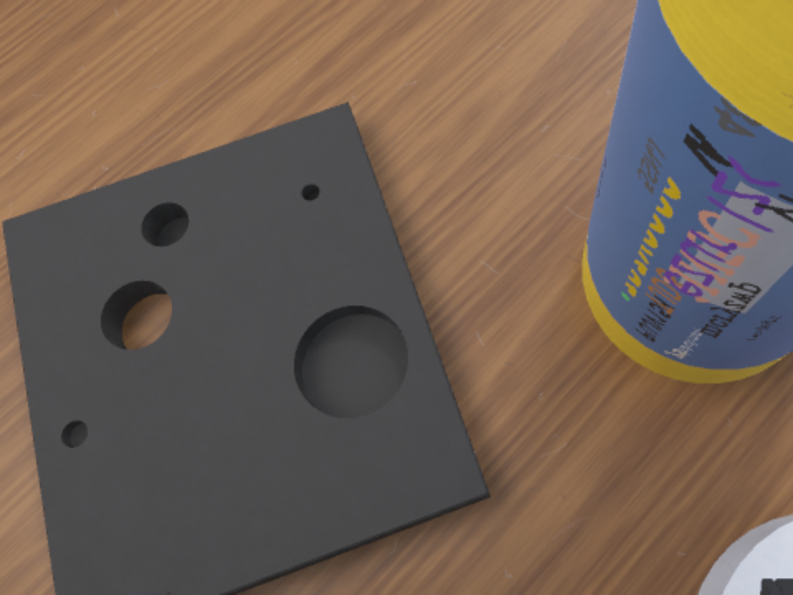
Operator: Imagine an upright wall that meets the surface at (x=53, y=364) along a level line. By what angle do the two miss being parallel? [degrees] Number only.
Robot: 90
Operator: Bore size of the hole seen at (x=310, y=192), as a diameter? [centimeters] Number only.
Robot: 0.5
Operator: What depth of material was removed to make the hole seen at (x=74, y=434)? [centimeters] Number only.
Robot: 0.4
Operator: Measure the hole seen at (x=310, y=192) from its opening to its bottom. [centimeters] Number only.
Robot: 0.5
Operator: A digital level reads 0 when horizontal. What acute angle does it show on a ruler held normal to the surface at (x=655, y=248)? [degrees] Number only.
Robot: 0
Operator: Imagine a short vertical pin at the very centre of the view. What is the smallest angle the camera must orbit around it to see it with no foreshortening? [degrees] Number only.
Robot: 68
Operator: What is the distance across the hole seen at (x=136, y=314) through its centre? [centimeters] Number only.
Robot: 1.9
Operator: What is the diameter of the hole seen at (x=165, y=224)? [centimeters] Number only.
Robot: 1.3
